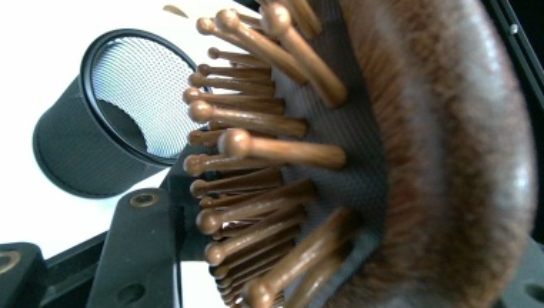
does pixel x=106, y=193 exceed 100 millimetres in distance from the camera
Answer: yes
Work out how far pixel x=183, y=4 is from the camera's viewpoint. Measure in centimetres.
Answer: 41.0
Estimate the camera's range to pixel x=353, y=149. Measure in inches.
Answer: 2.5
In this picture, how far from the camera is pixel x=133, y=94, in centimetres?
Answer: 24.6
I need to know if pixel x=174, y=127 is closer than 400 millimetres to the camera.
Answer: yes
